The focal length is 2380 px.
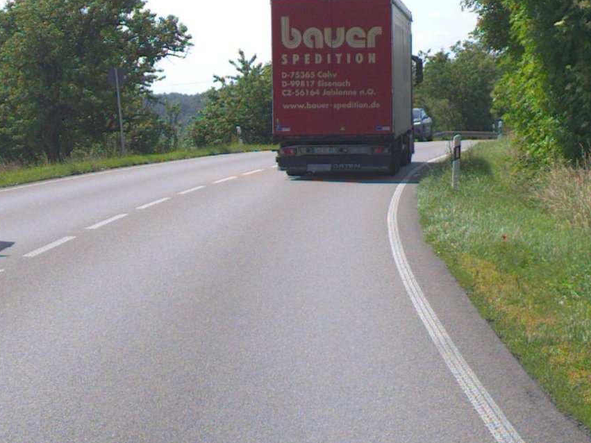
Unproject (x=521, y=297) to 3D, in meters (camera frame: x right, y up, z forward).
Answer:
(1.76, -0.59, 18.62)

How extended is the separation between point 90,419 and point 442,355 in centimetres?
364

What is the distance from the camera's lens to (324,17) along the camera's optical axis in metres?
49.0

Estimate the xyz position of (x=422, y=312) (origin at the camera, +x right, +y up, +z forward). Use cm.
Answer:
(94, -67, 1770)

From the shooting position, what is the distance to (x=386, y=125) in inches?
1929

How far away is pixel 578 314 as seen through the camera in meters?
17.6

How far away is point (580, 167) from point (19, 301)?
15.9 meters

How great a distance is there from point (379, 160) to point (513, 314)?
104ft

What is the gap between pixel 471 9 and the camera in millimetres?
48824

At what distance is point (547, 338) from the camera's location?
50.4 feet

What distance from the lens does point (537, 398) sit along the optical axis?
1251cm

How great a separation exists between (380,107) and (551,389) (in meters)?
36.2

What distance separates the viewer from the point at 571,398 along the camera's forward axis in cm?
1258

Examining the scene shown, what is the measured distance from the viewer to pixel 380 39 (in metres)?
48.9

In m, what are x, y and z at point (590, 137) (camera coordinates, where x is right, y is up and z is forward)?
(4.34, 1.23, 35.08)

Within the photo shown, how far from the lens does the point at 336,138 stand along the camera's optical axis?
52563 millimetres
